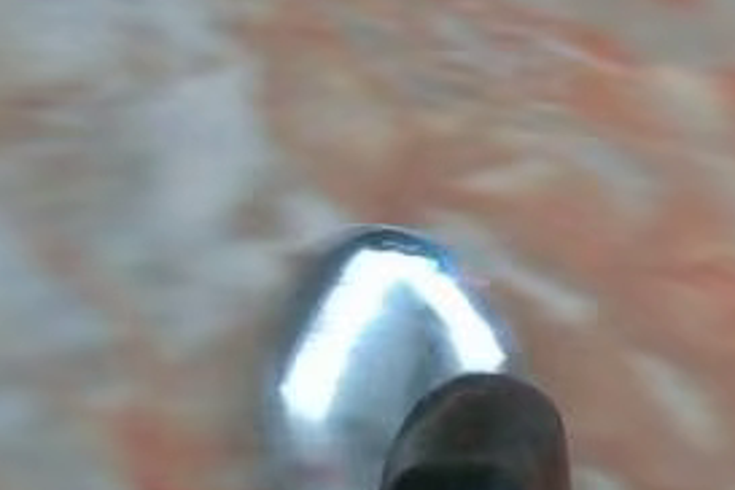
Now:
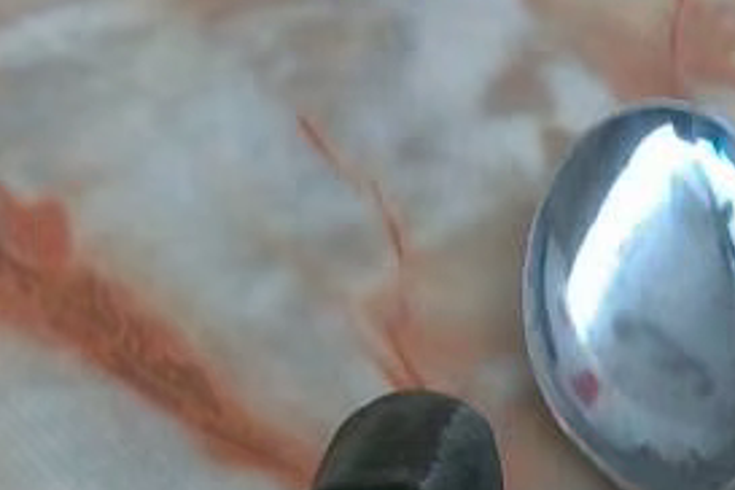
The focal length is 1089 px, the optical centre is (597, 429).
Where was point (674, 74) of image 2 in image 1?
[404, 199]
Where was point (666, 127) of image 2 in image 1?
[384, 247]
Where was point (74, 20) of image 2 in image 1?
out of view
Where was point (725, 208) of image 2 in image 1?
[440, 316]
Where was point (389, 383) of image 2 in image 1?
out of view
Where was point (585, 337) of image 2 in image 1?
[314, 437]
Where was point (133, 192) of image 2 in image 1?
out of view
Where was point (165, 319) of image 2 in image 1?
out of view
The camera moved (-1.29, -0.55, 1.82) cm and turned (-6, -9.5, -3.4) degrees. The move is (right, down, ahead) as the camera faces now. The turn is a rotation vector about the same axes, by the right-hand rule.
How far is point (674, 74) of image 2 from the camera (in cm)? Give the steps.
In image 1: (404, 199)
Lens distortion: small
Corrected for the turn = (404, 199) rotated by (6, 9.5, 3.4) degrees = (601, 75)
Parallax in x = 601 - 674 = -73 px
Pixels from centre = 601 - 597 = 4 px
Depth = (focal length * move right - pixels from centre * move ahead) / parallax = (1089 * (-1.29) - 4 * 1.82) / (-73) = (-1404.81 - 7.28) / (-73) = -1412.09 / (-73) = 19.3 cm
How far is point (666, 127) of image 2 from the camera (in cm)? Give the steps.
In image 1: (384, 247)
Lens distortion: small
Corrected for the turn = (384, 247) rotated by (6, 9.5, 3.4) degrees = (579, 124)
Parallax in x = 579 - 666 = -87 px
Pixels from centre = 579 - 597 = -18 px
Depth = (focal length * move right - pixels from centre * move ahead) / parallax = (1089 * (-1.29) - (-18) * 1.82) / (-87) = (-1404.81 - (-32.76)) / (-87) = -1372.05 / (-87) = 15.8 cm
